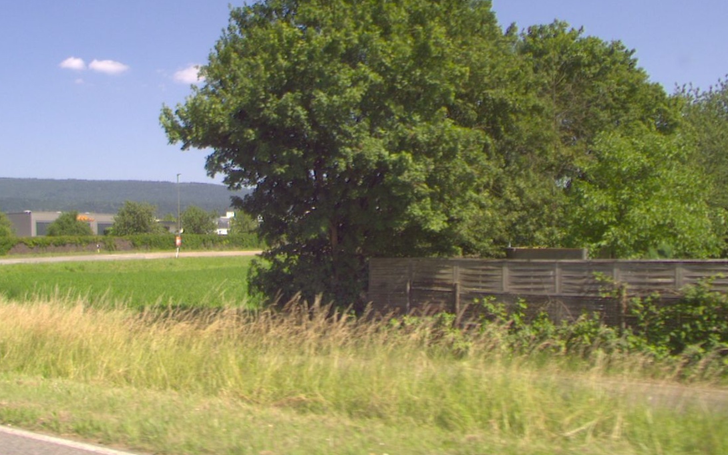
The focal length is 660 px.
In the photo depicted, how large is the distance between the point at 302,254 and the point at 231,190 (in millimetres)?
3138

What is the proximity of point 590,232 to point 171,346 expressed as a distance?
15352mm

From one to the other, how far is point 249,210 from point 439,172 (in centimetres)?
431

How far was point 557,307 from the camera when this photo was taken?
13465 millimetres

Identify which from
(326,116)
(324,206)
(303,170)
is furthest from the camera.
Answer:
(324,206)

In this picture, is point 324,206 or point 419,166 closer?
point 419,166

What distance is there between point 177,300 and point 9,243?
56058 mm

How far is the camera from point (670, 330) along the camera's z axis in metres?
12.6

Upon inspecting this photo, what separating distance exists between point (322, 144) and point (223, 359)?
779cm

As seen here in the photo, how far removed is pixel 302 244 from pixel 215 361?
8558 mm

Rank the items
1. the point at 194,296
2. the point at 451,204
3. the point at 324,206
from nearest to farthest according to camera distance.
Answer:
the point at 324,206
the point at 451,204
the point at 194,296

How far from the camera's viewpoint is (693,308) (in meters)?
12.5

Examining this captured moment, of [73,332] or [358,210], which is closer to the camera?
[73,332]

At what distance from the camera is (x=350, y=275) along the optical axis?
15097mm

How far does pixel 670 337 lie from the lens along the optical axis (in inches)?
493

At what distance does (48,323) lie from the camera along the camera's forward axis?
9326 millimetres

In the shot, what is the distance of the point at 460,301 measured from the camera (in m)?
14.2

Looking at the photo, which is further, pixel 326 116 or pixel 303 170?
pixel 303 170

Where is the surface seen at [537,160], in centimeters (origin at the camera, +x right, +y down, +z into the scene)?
(548, -204, 2234)

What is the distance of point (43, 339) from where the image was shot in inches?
358

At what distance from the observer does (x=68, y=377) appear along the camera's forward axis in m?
8.26

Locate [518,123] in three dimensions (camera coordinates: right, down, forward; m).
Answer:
(4.37, -2.90, 20.04)

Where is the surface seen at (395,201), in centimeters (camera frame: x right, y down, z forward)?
(58, -49, 1337)
